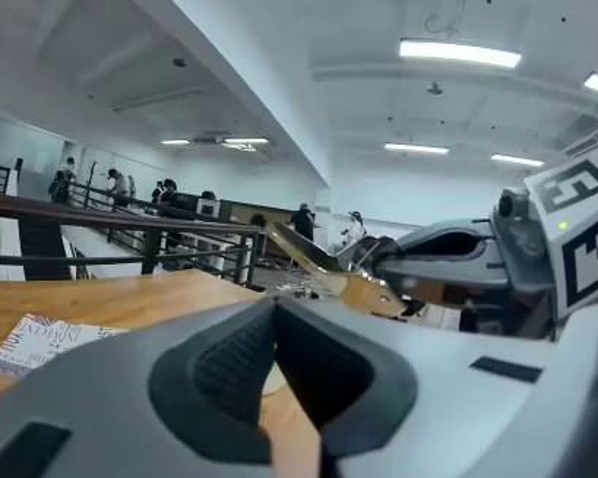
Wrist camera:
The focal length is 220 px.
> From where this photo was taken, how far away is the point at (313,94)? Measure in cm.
The depth of the point at (313,94) is 291.7 cm.
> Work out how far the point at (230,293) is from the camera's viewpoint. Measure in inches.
From the viewpoint of this photo, the point at (230,293) is 37.8 in away.
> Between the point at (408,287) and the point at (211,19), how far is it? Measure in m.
The segment joining the point at (211,19) and the point at (408,287) has a length of 1.635 m.
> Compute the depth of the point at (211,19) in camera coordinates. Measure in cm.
Along the camera's viewing axis, the point at (211,19) is 85.2 cm out.
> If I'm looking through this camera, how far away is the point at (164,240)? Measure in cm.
From where the picture was taken, the point at (164,240) is about 288.9 cm away.
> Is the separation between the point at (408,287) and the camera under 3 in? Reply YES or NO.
NO.
